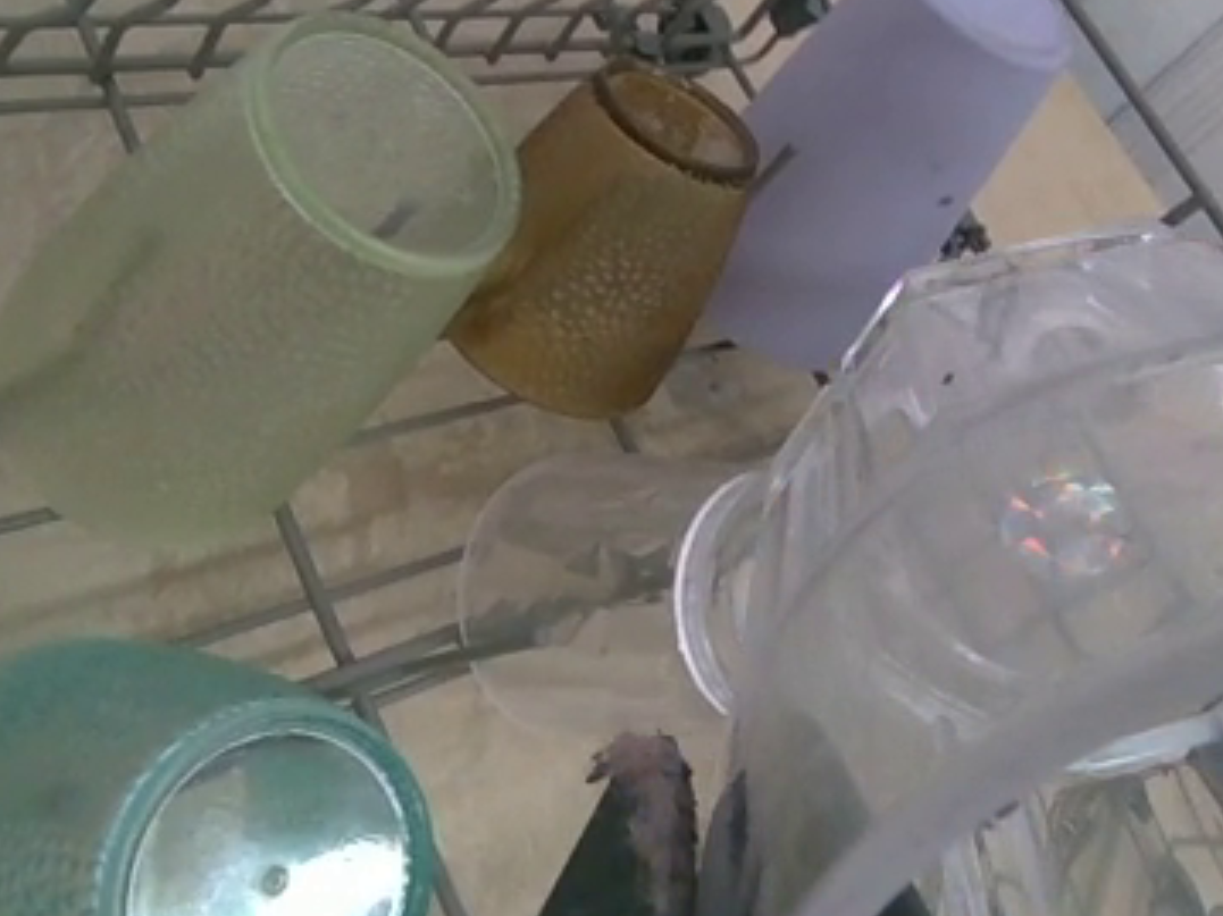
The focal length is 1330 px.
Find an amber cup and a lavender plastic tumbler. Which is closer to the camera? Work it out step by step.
Amber cup: at (638, 175), depth ~ 33.1 cm
Lavender plastic tumbler: at (880, 127), depth ~ 37.9 cm
Compare the depths: 33.1 < 37.9
Answer: amber cup
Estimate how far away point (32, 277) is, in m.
0.276
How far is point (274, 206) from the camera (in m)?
0.239
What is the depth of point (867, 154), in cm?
38.4
